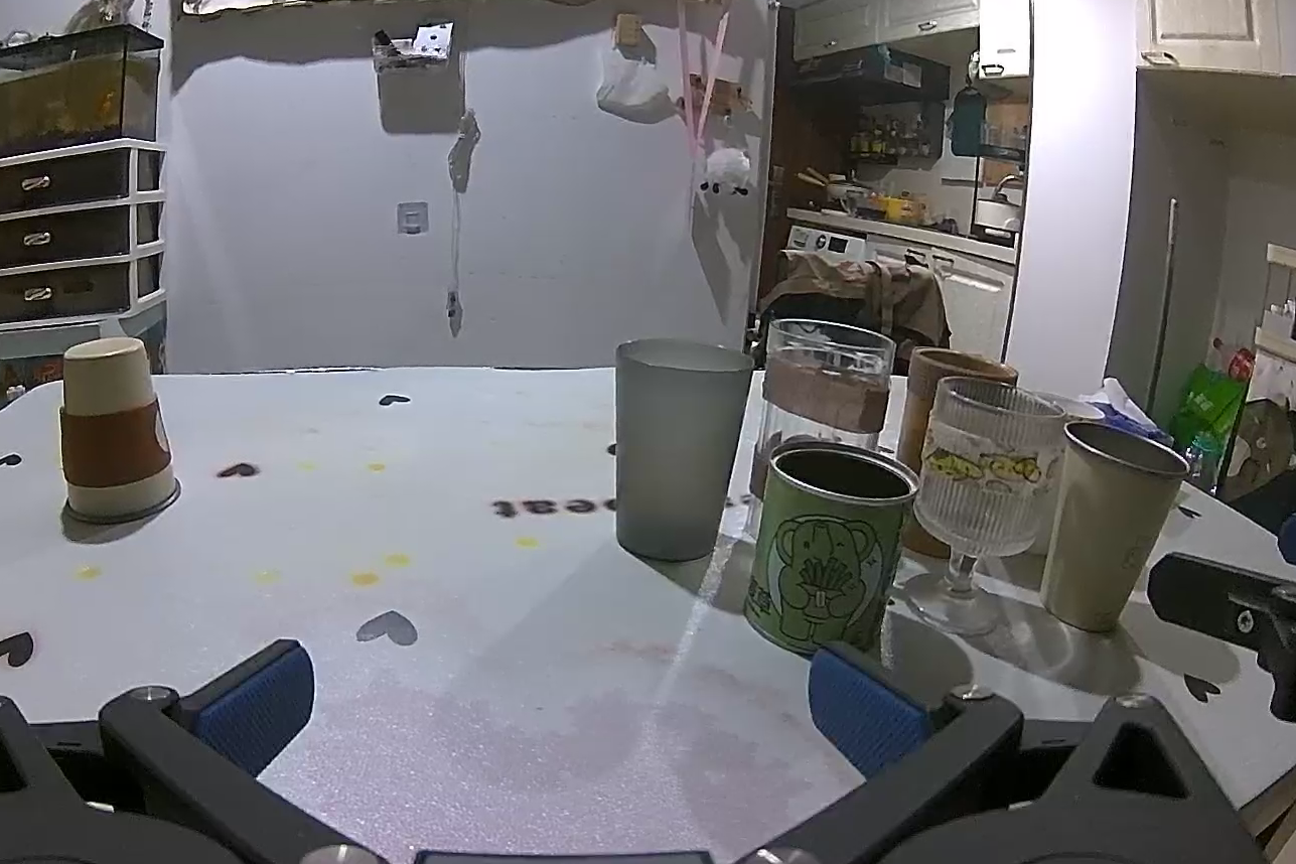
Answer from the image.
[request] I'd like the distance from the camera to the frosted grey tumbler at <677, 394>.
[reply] 37.3 centimeters
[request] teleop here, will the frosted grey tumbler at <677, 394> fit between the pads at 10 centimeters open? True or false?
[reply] true
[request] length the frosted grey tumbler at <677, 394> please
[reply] 12.5 centimeters
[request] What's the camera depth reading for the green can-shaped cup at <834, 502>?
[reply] 30.4 centimeters
